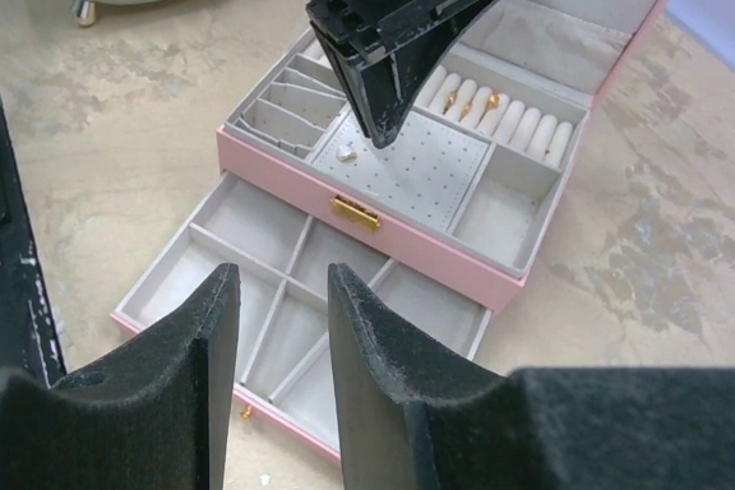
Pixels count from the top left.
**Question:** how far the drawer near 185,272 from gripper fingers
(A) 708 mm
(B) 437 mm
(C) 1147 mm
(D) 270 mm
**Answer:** D

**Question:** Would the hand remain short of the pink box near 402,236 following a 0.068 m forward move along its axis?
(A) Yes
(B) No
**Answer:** A

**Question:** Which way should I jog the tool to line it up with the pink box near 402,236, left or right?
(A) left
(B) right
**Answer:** B

